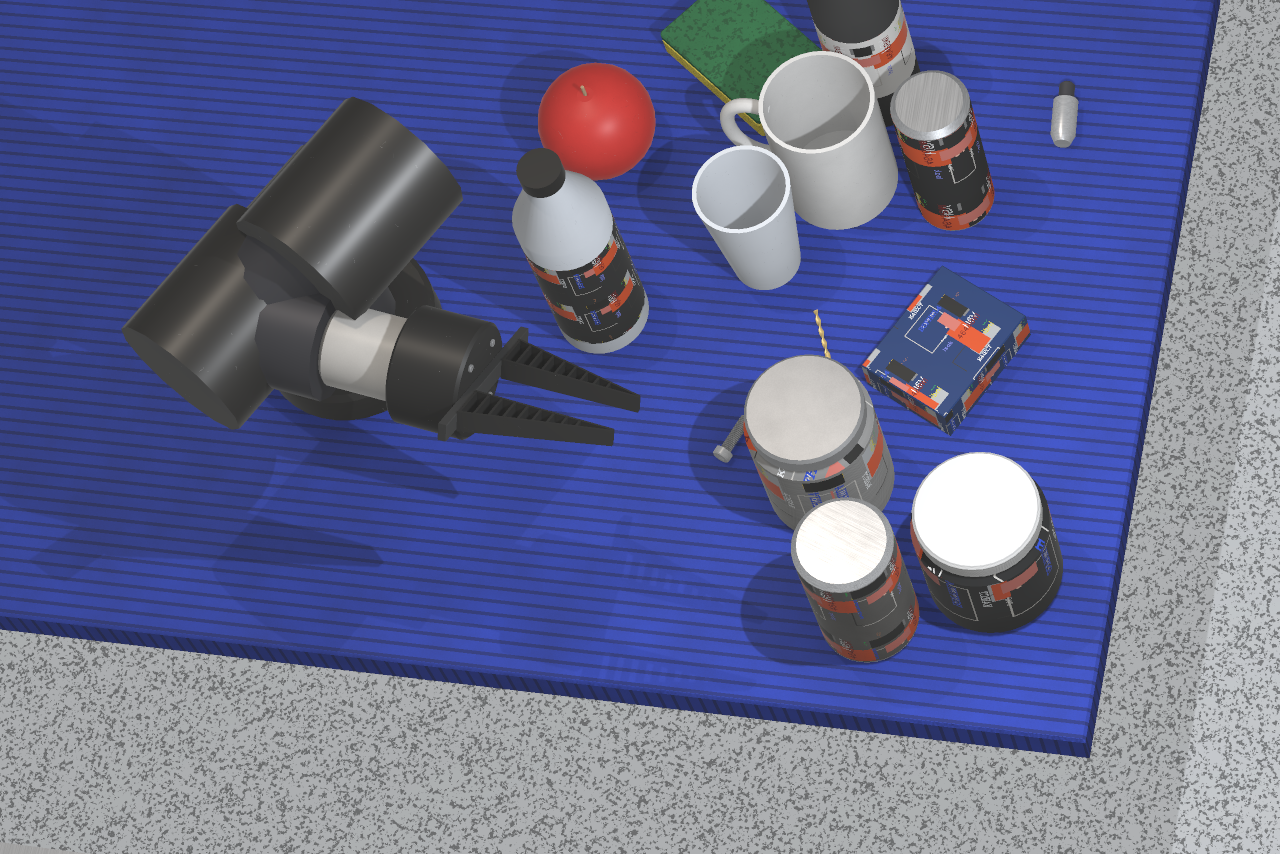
> Is the mug at <824, 138> less than 580 centimeters from the camera?
yes
> Kindly provide the distance between the bottle at <577, 255> and the point at <942, 415>. Use a full sentence.
The actual distance between the bottle at <577, 255> and the point at <942, 415> is close to 26 centimeters.
> please estimate depth for the bottle at <577, 255>
Use a full sentence.
In this image, the depth of the bottle at <577, 255> is roughly 296 centimeters.
> what is distance of the can at <855, 579> to the camera
Use a full sentence.
The distance between the lens and the can at <855, 579> is 283 centimeters.
> Depth-wise, the plug at <1064, 115> or the point at <149, 813>: which comes first? Use a full sentence.
For the plug at <1064, 115> versus the point at <149, 813>, closer to the camera is the plug at <1064, 115>.
> How far is the point at <942, 415> from me, looking through this camera? Use a full sentence.
In camera coordinates, the point at <942, 415> has a depth of 298 centimeters.
> How far away does the point at <993, 624> sit from the point where this was shot? Use a full sentence.
The estimated depth of the point at <993, 624> from the camera is 291 centimeters.
> The plug at <1064, 115> is how far from the mug at <824, 138>? Reply in plain English.
Straight-line distance, the mug at <824, 138> to the plug at <1064, 115>: 17 centimeters.
